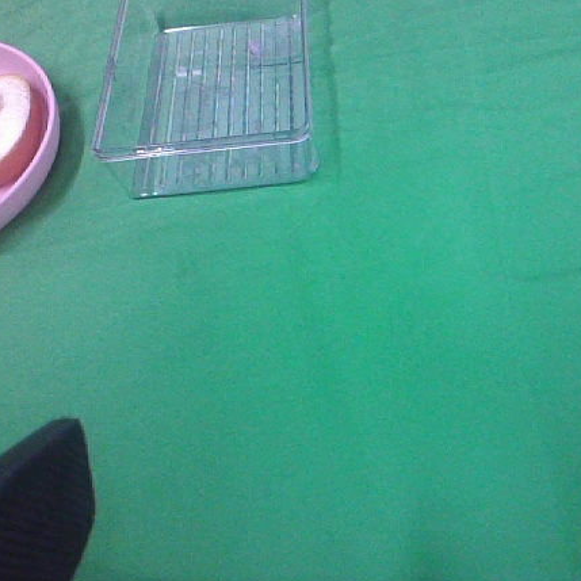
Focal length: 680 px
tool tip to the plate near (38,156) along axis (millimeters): 334
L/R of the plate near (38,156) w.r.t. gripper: left
